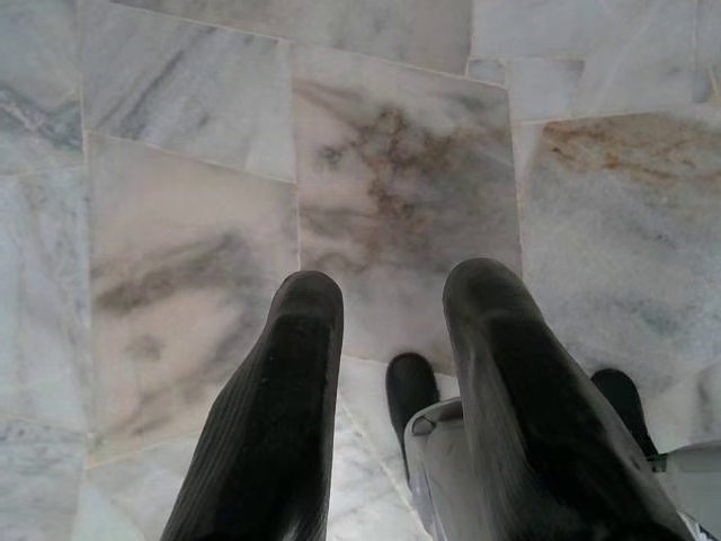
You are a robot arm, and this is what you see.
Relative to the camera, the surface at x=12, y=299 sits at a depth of 26.8 in.
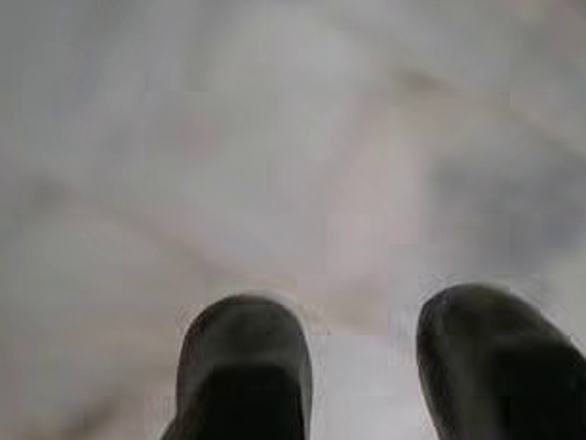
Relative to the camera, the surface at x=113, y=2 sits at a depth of 30.5 in.
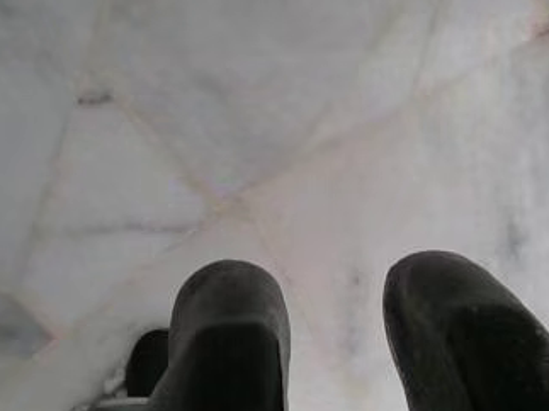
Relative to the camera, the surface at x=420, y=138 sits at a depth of 26.7 in.
